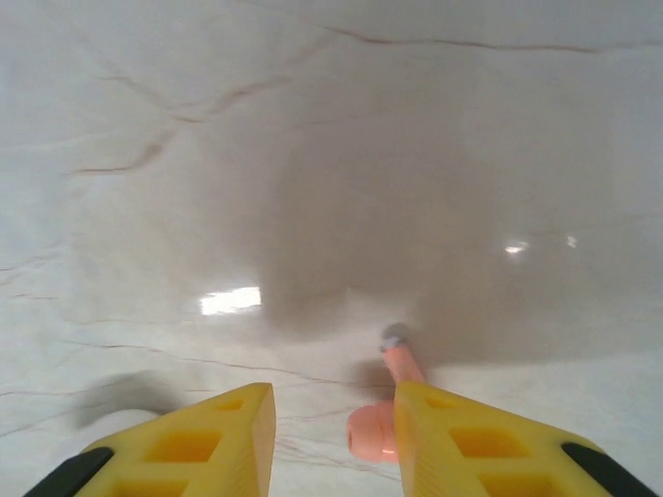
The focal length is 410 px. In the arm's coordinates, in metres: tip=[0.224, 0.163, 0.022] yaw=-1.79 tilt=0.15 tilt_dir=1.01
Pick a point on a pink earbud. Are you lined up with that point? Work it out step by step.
Pink earbud: pixel (379, 428)
Going straight down, the gripper lands at: (340, 363)
Gap right in the picture ≈ 0.012 m
Gap up in the picture ≈ -0.012 m
Picture right, in the arm's axes = (cos(yaw), sin(yaw)) = (cos(-1.79), sin(-1.79)) = (-0.217, -0.976)
Picture up, in the arm's axes = (-sin(yaw), cos(yaw)) = (0.976, -0.217)
Move = gap right · picture right + gap up · picture up = 0.012 · (-0.217, -0.976) + (-0.012) · (0.976, -0.217) = (-0.014, -0.009) m
Goal = tip + move = (0.224, 0.163) + (-0.014, -0.009) = (0.210, 0.154) m
Length of the move = √((-0.014)² + (-0.009)²) = 0.017 m
Lined up (within 0.02 m)? 0.017 < 0.02, so yes
